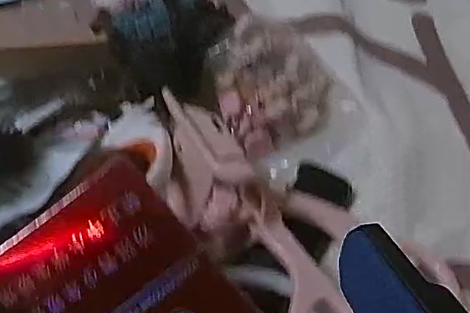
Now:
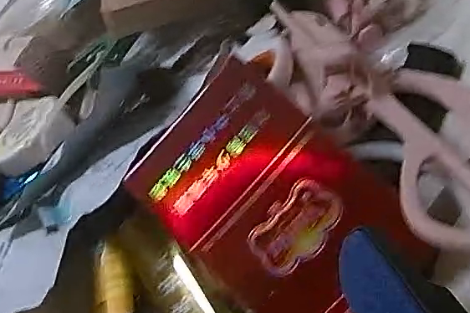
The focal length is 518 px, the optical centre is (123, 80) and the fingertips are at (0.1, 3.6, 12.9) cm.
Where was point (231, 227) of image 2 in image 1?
out of view
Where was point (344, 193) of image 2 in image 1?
out of view
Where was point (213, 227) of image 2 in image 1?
out of view
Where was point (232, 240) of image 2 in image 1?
out of view
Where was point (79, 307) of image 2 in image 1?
out of view
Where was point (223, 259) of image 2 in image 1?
out of view
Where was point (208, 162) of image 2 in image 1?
[73, 275]
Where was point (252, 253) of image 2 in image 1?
out of view
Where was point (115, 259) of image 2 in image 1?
out of view
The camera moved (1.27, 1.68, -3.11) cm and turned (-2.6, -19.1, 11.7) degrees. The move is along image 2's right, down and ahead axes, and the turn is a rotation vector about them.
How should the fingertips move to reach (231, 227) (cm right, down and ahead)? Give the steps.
In image 1: out of view, so can't triangulate
Estimated depth ≈ 14.9 cm
Right of the camera ≈ 3.2 cm
Down from the camera ≈ 4.4 cm
Offset = (right, down, depth) - fingertips = (3.2, 4.4, 14.9) - (0.1, 3.6, 12.9) = (3.1, 0.8, 2.0) cm
Between the fingers? no
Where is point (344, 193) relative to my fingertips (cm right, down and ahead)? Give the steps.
In image 1: out of view, so can't triangulate
Estimated depth ≈ 13.8 cm
Right of the camera ≈ 6.4 cm
Down from the camera ≈ 3.3 cm
Offset = (right, down, depth) - fingertips = (6.4, 3.3, 13.8) - (0.1, 3.6, 12.9) = (6.3, -0.3, 0.9) cm
Between the fingers? no
